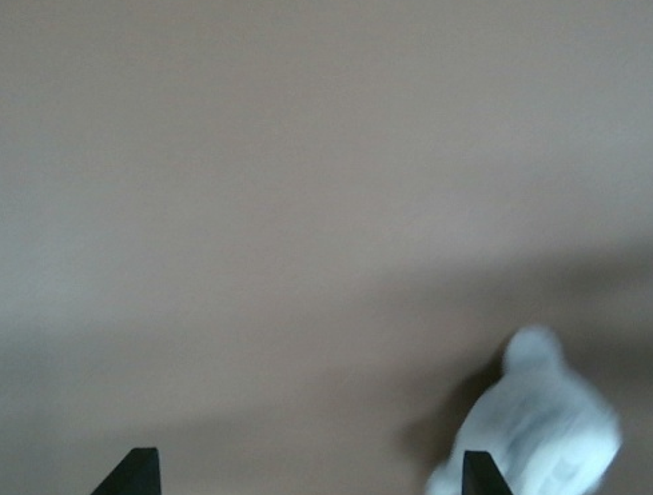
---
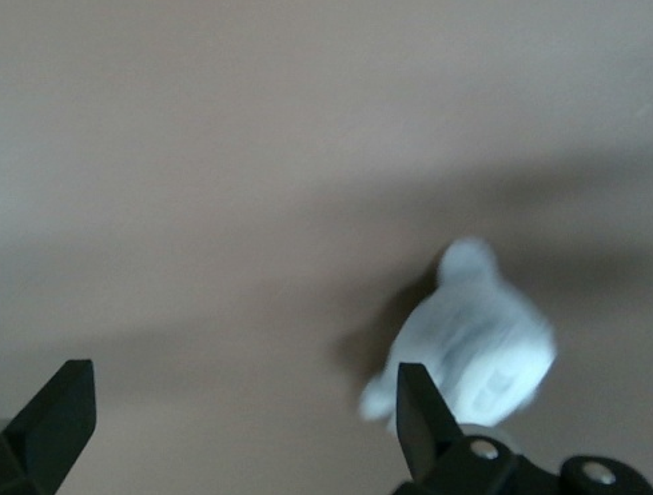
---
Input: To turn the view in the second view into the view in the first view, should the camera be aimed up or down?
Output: up
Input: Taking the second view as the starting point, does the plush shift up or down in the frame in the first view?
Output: down
